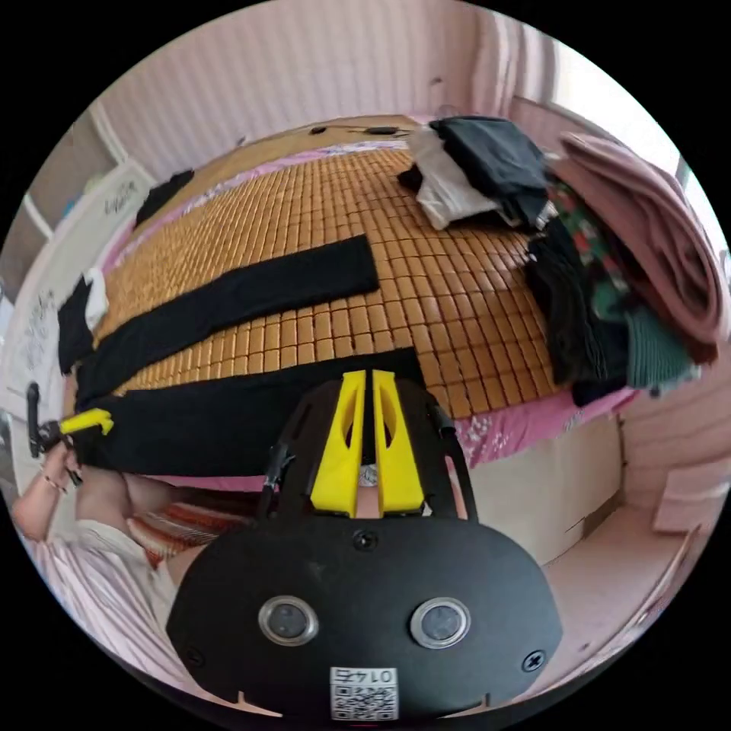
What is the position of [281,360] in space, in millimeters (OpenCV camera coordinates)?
(-125, -19, 290)

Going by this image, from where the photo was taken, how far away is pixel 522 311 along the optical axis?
287mm

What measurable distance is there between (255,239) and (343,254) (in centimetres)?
25.1

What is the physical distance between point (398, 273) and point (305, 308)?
0.520 ft

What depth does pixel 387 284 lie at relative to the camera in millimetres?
316

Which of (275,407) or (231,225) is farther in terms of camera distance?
(231,225)

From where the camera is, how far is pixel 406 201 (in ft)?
1.290

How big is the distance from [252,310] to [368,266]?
201mm

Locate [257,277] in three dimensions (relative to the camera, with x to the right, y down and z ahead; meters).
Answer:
(-0.197, -0.170, 0.327)

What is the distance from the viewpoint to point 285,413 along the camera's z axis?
0.266 metres

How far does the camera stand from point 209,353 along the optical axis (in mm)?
305

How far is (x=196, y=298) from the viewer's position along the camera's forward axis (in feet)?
1.122

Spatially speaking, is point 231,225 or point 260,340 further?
point 231,225

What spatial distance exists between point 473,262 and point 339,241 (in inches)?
9.51

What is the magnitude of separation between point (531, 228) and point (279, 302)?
0.578 metres

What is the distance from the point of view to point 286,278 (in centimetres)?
32.2

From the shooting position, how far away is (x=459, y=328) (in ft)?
0.940

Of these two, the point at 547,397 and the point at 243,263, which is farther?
the point at 243,263

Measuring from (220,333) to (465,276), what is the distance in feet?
1.403

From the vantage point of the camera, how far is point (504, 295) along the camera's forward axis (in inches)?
11.72

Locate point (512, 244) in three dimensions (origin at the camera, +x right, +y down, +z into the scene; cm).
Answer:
(29.7, -26.5, 33.3)
